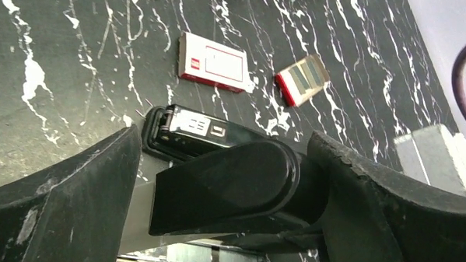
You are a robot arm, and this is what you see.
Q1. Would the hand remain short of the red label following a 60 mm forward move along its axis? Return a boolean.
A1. true

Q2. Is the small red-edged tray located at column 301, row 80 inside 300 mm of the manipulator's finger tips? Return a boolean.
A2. true

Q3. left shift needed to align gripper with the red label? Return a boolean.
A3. true

